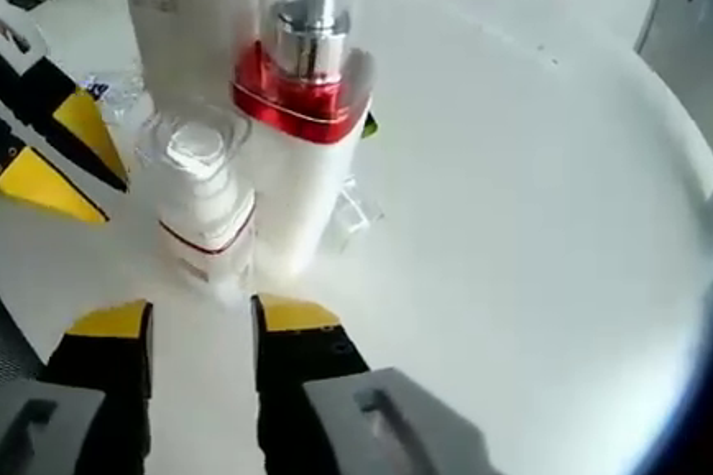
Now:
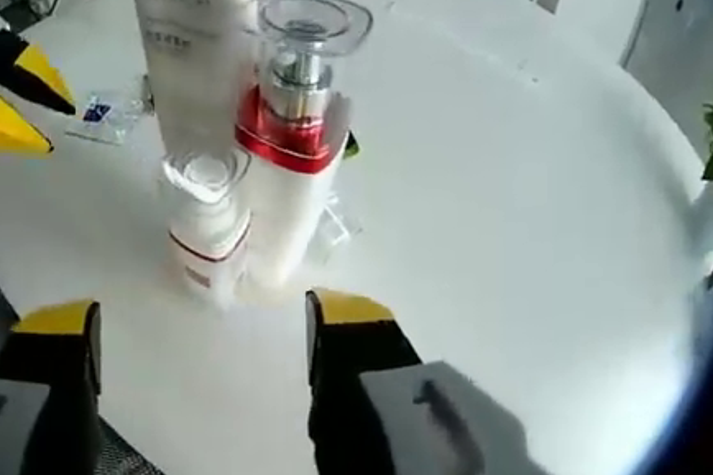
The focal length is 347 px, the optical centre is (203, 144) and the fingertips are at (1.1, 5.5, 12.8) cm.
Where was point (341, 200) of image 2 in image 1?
[358, 183]
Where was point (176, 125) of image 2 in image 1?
[170, 95]
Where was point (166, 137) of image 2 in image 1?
[160, 108]
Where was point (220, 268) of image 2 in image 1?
[219, 261]
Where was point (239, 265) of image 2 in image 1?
[242, 256]
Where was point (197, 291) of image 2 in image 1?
[196, 286]
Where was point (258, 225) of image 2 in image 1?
[264, 209]
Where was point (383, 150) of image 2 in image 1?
[401, 134]
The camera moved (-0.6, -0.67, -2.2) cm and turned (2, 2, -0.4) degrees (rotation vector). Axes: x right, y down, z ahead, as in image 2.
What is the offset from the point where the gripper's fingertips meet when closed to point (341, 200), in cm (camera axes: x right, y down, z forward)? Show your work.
Same point in image 1: (358, 183)
Lens distortion: small
With the camera's turn undone = (358, 183) rotated by (-2, -2, 0.4) degrees = (344, 196)
Parallax in y = 196 - 200 = -4 px, too small to triangulate
Depth: about 23.7 cm
Right of the camera: about 10.0 cm
Down from the camera: about 4.0 cm
Offset = (right, down, depth) - fingertips = (10.0, 4.0, 23.7) - (1.1, 5.5, 12.8) = (8.9, -1.5, 10.9) cm
Between the fingers? no
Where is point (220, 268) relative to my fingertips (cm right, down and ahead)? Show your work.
Same point in image 1: (219, 261)
Lens distortion: small
With the camera's turn undone = (219, 261) rotated by (-2, -2, 0.4) degrees = (206, 275)
Parallax in x = 206 - 220 = -14 px
Pixels from centre = 206 - 203 = 3 px
Depth = (focal length * move right - pixels from centre * move ahead) / parallax = (347 * (-0.6) - 3 * (-2.2)) / (-14) = (-208.2 - (-6.6)) / (-14) = -201.6 / (-14) = 14.4 cm
Right of the camera: about 0.7 cm
Down from the camera: about 5.4 cm
Offset = (right, down, depth) - fingertips = (0.7, 5.4, 14.4) - (1.1, 5.5, 12.8) = (-0.4, -0.1, 1.6) cm
Between the fingers? no
